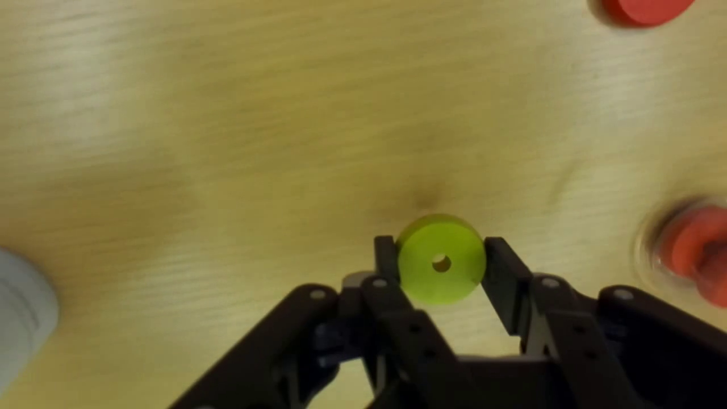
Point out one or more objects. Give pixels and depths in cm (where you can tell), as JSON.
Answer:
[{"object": "blurred clear cup", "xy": [649, 250]}, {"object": "white cup", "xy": [23, 313], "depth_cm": 18.4}, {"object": "yellow ring", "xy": [442, 289]}]

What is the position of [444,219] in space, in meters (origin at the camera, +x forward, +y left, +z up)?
(0.157, -0.030, -0.005)

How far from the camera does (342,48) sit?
6.69 inches

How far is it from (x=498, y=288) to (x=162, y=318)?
169 millimetres

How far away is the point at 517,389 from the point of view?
0.285 ft

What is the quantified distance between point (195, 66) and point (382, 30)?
7.8cm

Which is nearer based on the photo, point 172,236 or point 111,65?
point 111,65

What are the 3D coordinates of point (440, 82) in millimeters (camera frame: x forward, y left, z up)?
(176, -32, 52)

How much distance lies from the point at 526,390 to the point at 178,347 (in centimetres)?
19.5

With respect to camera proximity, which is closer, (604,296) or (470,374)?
(470,374)

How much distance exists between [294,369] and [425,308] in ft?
0.428

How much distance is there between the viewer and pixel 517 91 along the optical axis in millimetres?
178

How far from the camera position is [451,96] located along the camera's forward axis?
0.585ft

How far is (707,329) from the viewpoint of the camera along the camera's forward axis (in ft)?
0.342

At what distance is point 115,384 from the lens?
9.11 inches

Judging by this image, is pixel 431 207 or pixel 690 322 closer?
pixel 690 322

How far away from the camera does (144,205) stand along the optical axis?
0.631ft

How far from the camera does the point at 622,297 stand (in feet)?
0.382
